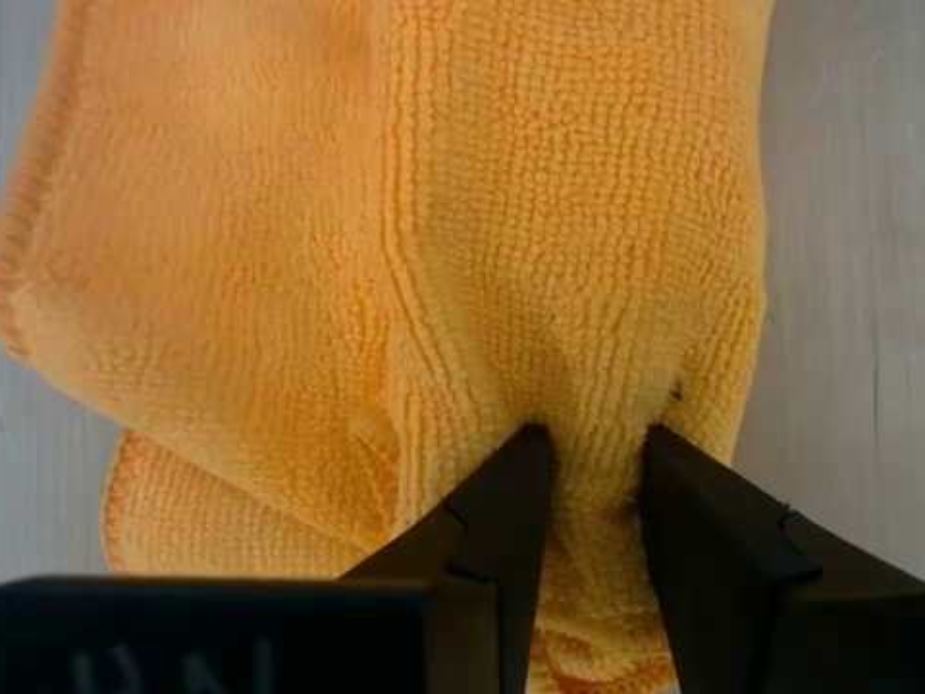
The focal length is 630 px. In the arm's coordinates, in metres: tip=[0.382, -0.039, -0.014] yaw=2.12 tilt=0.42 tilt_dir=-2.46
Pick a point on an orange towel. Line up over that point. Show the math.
Orange towel: pixel (378, 234)
Spot straight below the gripper: (593, 461)
Error right in the picture ≈ -0.033 m
Error up in the picture ≈ 0.036 m
Picture right, in the arm's axes = (cos(yaw), sin(yaw)) = (cos(2.12), sin(2.12)) = (-0.522, 0.853)
Picture up, in the arm's axes = (-sin(yaw), cos(yaw)) = (-0.853, -0.522)
Move = error right × picture right + error up × picture up = -0.033 × (-0.522, 0.853) + 0.036 × (-0.853, -0.522) = (-0.013, -0.047) m
Target = tip + move = (0.382, -0.039) + (-0.013, -0.047) = (0.369, -0.086) m
Length of the move = √((-0.013)² + (-0.047)²) = 0.049 m
Lined up to begin with (within 0.02 m)? 0.049 ≥ 0.02, so no
